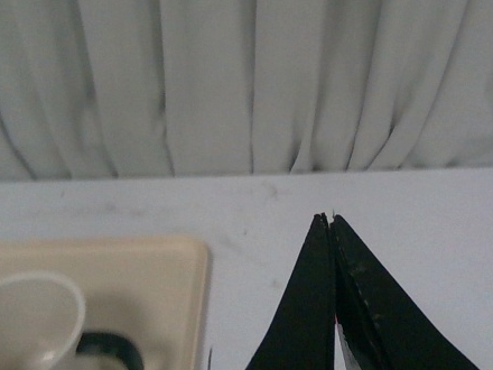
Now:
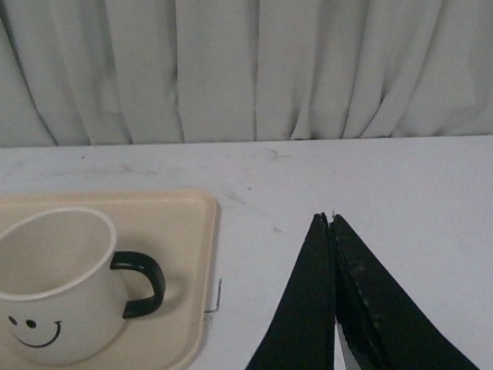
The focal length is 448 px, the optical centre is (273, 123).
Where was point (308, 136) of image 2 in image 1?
[310, 169]
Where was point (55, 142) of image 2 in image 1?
[32, 176]
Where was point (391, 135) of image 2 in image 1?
[401, 167]
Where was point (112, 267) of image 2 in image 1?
[79, 351]
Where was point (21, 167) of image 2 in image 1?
out of view
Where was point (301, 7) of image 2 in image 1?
[303, 30]
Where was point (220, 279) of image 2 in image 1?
[210, 348]
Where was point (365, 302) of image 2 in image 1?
on the gripper
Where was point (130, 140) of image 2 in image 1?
[115, 174]
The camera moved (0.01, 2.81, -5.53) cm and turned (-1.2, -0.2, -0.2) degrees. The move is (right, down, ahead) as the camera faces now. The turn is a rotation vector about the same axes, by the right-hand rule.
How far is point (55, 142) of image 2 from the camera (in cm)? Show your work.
Match in image 1: (32, 176)
Lens distortion: small
With the camera's turn undone = (32, 176) rotated by (1.2, 0.2, 0.2) degrees = (34, 166)
Shift in y = 166 - 142 = 24 px
Pixels from centre = 166 - 123 = 43 px
Depth = (focal length · move down - pixels from centre · move ahead) / shift = (448 · 2.81 - 43 · (-5.53)) / 24 = (1258.88 - (-237.79)) / 24 = 1496.67 / 24 = 62.4 cm
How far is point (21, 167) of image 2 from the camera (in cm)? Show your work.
Match in image 1: out of view, so can't triangulate
Depth ≈ 58.6 cm
